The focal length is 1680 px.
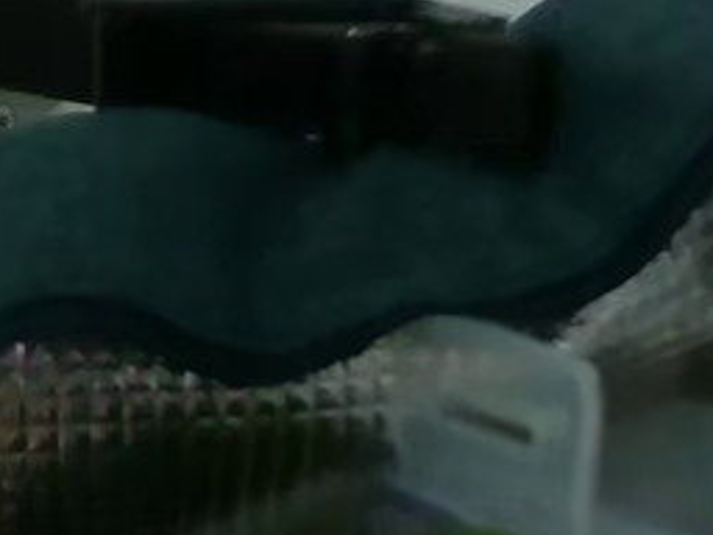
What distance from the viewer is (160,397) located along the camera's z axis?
0.229 m

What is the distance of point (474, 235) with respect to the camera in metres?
0.270

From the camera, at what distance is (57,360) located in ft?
0.734

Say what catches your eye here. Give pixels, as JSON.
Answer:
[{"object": "bag", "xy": [229, 238]}]

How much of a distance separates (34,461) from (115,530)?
15mm

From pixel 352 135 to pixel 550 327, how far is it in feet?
0.153

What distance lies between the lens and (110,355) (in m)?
0.227

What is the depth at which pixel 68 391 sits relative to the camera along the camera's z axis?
0.225 meters

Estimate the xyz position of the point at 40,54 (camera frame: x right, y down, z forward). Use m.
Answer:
(-0.062, -0.042, 0.329)

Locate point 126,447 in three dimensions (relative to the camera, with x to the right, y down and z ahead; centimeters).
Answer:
(-3.1, 2.4, 22.7)

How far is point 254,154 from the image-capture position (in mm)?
271

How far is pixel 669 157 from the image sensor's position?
26.4 centimetres

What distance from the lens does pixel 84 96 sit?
316 millimetres
